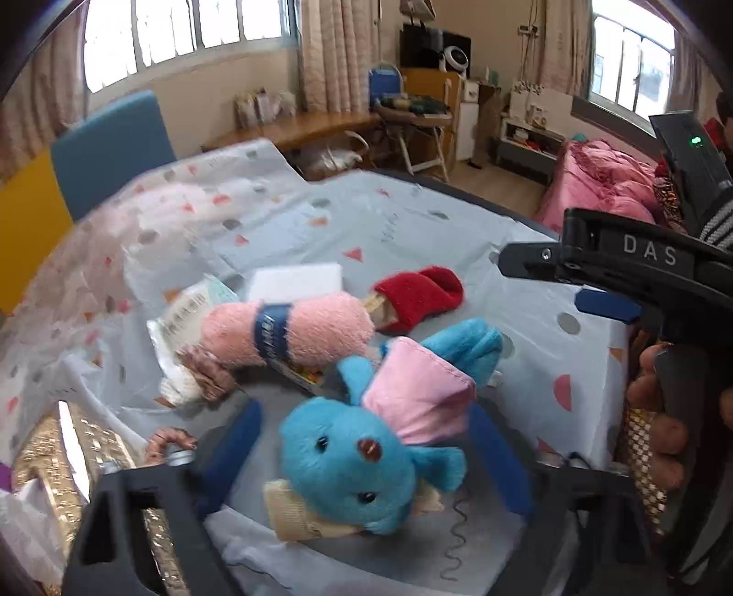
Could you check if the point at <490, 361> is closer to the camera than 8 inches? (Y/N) Y
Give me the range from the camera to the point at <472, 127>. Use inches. about 64.0 inches
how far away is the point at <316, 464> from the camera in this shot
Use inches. about 4.0 inches
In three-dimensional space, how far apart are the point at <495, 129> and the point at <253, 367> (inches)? about 108.9 inches
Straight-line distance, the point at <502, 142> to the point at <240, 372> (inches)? about 99.3 inches
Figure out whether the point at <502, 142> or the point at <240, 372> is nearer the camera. the point at <240, 372>
